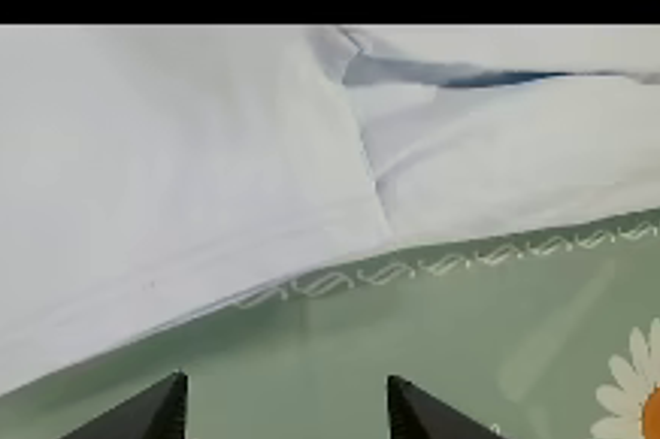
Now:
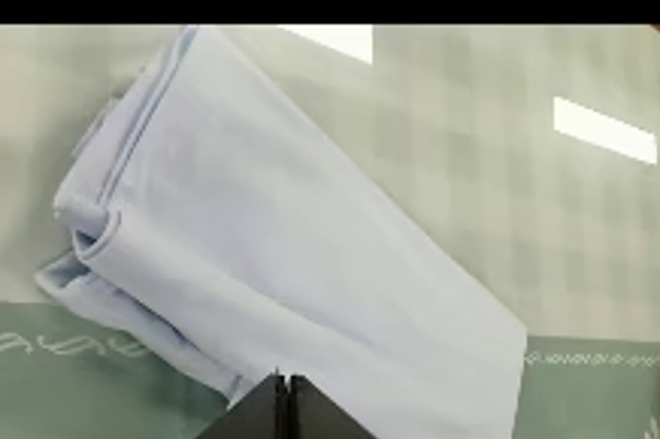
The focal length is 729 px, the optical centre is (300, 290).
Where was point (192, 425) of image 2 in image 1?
[323, 369]
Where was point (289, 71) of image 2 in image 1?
out of view
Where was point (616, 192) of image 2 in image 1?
out of view
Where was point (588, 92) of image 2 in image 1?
out of view
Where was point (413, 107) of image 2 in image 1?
out of view
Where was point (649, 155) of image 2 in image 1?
out of view
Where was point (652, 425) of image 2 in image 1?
out of view
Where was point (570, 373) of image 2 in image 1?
out of view
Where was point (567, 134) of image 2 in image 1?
out of view
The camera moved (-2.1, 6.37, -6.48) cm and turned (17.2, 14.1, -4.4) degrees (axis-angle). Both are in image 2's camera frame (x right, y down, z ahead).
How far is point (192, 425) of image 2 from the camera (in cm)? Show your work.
Match in image 1: (323, 369)
Lens distortion: small
Corrected for the turn = (323, 369) rotated by (-17.2, -14.1, 4.4) degrees = (118, 606)
Parallax in y = 606 - 425 = 181 px
Pixels from centre = 606 - 290 = 316 px
Depth = (focal length × move down - pixels from centre × move ahead) / parallax = (729 × 6.37 - 316 × (-6.48)) / 181 = (4643.73 - (-2047.68)) / 181 = 6691.41 / 181 = 37.0 cm
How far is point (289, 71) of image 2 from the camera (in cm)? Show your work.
Match in image 1: out of view, so can't triangulate
Depth by eye ≈ 44.9 cm
